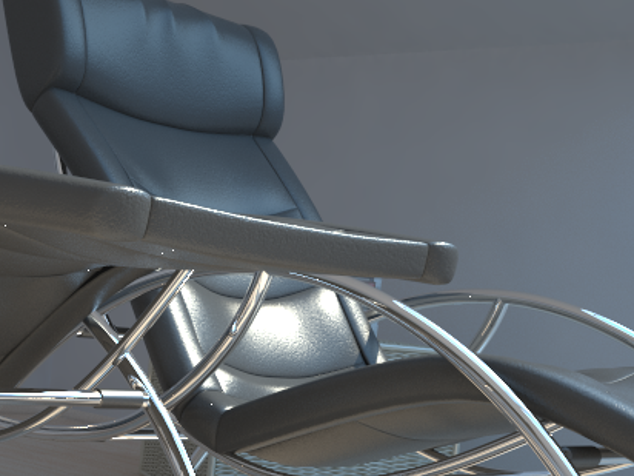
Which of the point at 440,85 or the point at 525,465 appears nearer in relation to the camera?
the point at 525,465

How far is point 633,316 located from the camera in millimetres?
4295

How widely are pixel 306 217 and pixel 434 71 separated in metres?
1.84

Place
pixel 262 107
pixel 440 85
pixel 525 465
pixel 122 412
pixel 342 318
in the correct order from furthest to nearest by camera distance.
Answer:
pixel 122 412 → pixel 440 85 → pixel 525 465 → pixel 262 107 → pixel 342 318

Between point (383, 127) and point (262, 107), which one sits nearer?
point (262, 107)

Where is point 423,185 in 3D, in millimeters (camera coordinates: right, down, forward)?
(362, -175, 4815)

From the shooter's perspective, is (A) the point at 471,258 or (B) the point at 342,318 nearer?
(B) the point at 342,318

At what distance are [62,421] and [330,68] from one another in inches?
72.7

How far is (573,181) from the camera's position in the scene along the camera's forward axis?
176 inches

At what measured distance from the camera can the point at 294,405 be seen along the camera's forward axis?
7.48 ft

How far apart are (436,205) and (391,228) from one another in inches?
7.6

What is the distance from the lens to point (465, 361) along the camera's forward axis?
6.69 feet

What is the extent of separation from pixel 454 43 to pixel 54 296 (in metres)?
2.91

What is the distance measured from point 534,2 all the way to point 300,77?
1073mm

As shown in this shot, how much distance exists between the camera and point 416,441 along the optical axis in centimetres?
249

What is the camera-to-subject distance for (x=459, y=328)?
15.3 ft

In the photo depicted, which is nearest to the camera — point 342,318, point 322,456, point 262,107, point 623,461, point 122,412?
point 623,461

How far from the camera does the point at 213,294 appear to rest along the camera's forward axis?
8.98 ft

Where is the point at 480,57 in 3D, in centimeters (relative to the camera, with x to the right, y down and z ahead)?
(54, -59, 473)

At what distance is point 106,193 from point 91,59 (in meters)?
1.60

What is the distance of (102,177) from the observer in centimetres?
265

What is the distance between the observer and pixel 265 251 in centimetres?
146

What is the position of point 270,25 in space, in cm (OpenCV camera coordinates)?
(-18, -77, 510)
